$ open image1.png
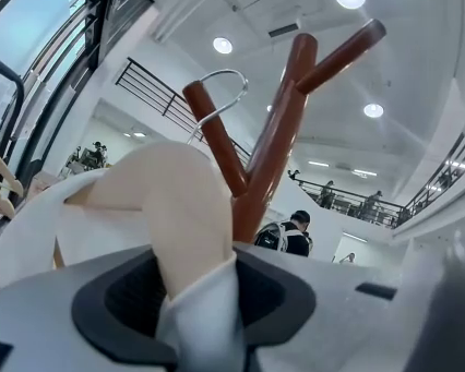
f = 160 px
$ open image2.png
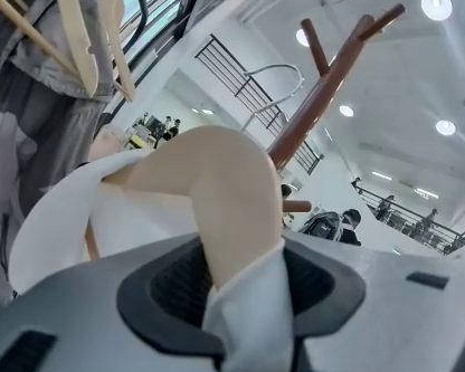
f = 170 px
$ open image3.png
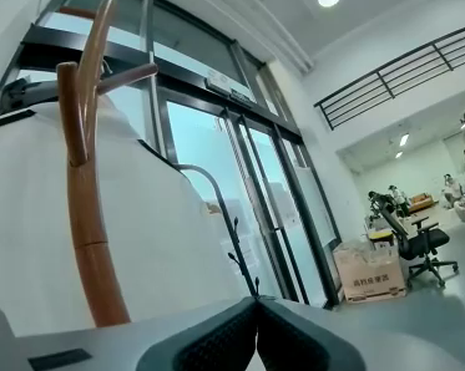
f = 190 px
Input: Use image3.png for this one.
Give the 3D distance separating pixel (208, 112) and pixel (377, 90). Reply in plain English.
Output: Roughly 4.0 m in a straight line.
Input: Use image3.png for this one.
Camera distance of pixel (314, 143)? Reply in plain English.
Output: I'd say 3.1 m.
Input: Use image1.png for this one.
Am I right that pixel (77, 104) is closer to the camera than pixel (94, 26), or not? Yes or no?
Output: No.
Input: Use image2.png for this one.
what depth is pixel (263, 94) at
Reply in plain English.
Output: Somewhere near 4.6 m.
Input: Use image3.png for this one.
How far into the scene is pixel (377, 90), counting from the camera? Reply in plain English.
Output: The depth is 3.2 m.
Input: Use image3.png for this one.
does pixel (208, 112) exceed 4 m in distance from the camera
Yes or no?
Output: No.
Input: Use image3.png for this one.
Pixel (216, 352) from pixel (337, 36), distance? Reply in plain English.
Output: Best guess: 5.7 m.
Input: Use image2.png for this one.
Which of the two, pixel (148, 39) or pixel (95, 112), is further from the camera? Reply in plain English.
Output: Pixel (148, 39) is the farther one.
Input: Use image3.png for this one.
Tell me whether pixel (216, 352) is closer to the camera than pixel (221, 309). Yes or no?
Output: Yes.
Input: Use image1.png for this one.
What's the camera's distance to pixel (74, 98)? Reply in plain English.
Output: Approximately 1.7 m.
